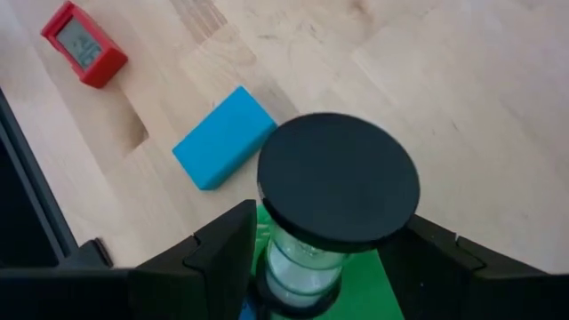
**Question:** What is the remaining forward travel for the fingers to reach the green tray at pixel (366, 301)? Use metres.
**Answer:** 0.033 metres

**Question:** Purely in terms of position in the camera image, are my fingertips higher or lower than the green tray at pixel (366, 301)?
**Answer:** Higher

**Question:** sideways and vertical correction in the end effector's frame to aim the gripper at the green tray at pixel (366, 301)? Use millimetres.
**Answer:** Right 37 millimetres, down 80 millimetres

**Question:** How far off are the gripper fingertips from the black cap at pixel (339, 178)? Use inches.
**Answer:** 1.5 inches

